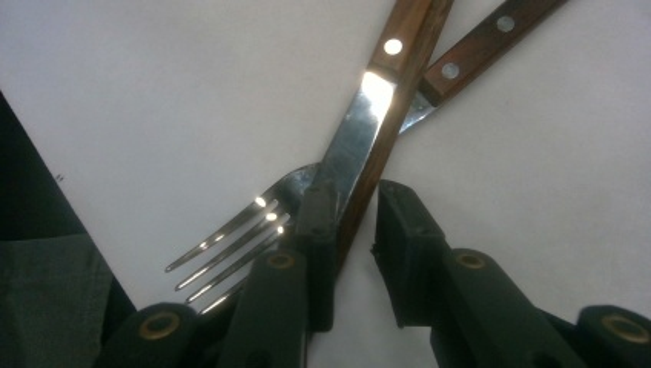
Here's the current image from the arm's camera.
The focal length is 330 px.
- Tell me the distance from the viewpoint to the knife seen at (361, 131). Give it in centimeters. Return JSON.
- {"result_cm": 11.6}
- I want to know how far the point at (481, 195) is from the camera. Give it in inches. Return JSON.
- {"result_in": 4.7}
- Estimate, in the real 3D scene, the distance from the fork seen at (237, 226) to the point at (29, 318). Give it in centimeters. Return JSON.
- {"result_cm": 14.7}
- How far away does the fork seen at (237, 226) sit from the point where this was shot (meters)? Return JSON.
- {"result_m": 0.121}
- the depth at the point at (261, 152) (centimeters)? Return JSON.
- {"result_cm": 12.5}
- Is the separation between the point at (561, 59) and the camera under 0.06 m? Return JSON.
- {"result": false}
